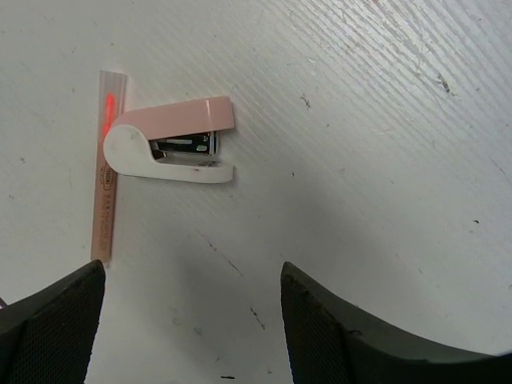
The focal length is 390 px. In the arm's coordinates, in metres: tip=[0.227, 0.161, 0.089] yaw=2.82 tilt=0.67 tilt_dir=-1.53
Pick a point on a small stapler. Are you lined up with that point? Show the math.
Small stapler: at (169, 142)
Where the gripper would land if lowered straight down: (235, 219)
Error right in the picture ≈ -0.030 m
Error up in the picture ≈ 0.044 m
Picture right, in the arm's axes = (cos(yaw), sin(yaw)) = (cos(2.82), sin(2.82)) = (-0.949, 0.316)
Picture up, in the arm's axes = (-sin(yaw), cos(yaw)) = (-0.316, -0.949)
Move = error right · picture right + error up · picture up = -0.030 · (-0.949, 0.316) + 0.044 · (-0.316, -0.949) = (0.015, -0.051) m
New position = tip + move = (0.227, 0.161) + (0.015, -0.051) = (0.242, 0.110) m
Length of the move = √(0.015² + (-0.051)²) = 0.053 m
Lined up (within 0.02 m)? 0.053 ≥ 0.02, so no
